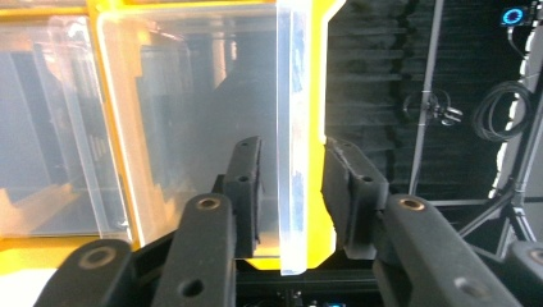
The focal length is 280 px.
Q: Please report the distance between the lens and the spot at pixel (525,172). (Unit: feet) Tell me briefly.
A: 3.9 feet or so.
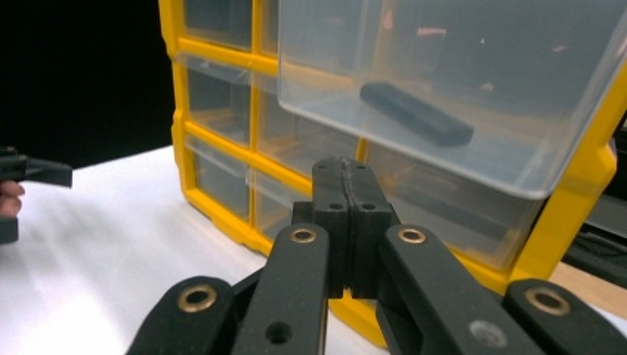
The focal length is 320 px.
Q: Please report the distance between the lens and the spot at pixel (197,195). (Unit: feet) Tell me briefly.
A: 1.4 feet or so.
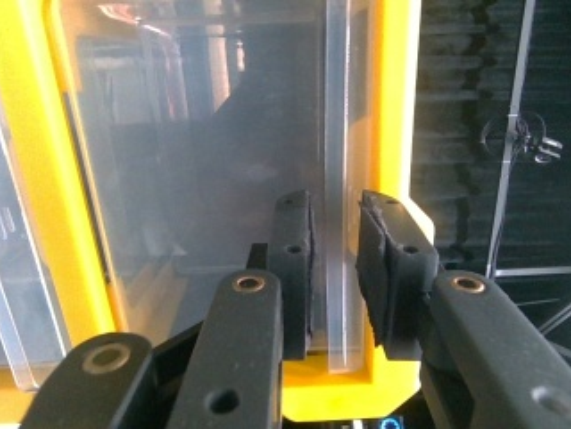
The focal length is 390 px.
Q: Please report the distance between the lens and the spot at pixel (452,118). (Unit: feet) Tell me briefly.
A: 6.4 feet or so.
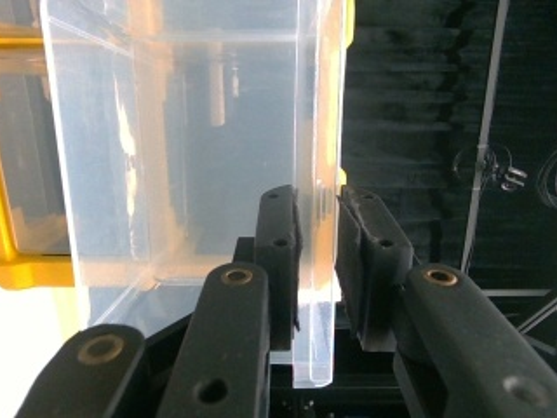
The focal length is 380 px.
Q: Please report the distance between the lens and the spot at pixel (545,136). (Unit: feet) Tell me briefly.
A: 6.8 feet or so.
